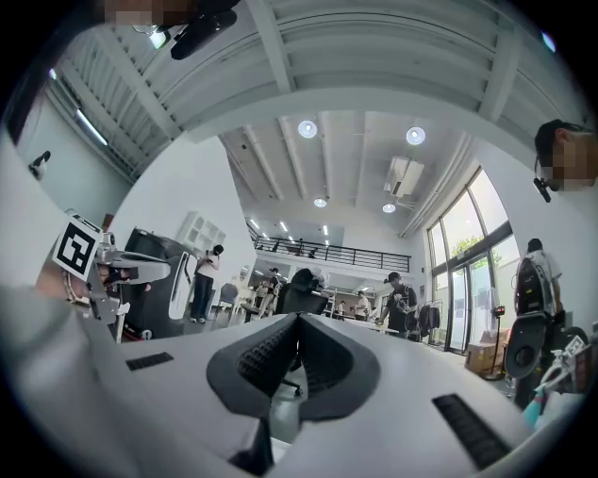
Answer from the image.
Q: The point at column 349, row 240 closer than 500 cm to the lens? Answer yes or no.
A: No
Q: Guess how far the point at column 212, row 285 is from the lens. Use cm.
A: It's 241.1 cm away.
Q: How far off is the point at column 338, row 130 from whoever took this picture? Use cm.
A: I'd say 407.2 cm.
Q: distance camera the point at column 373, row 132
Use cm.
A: Its depth is about 368.9 cm.
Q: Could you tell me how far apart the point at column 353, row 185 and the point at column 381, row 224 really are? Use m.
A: Estimated: 2.425 m.
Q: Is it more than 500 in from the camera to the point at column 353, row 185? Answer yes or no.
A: No
